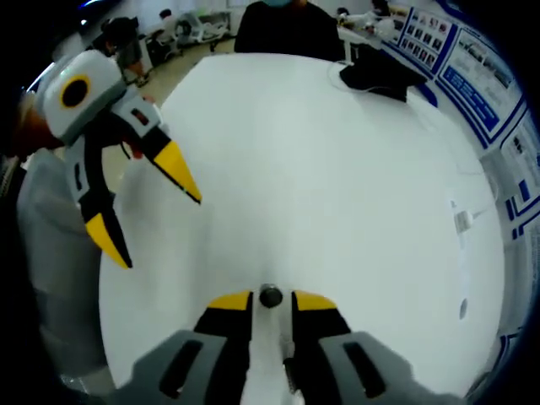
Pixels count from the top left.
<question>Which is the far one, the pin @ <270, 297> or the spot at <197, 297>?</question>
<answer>The spot at <197, 297>.</answer>
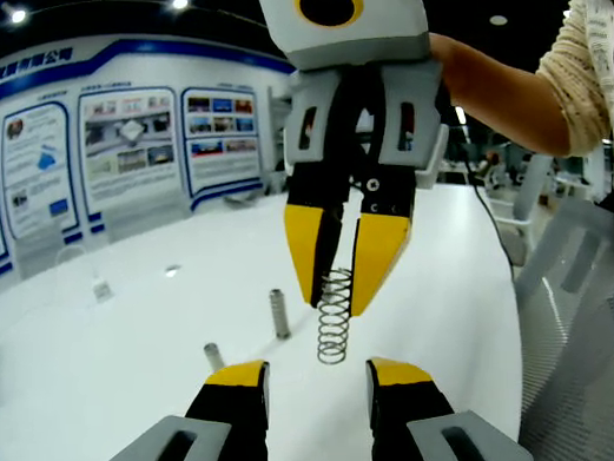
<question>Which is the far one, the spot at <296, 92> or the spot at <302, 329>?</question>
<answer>The spot at <302, 329>.</answer>
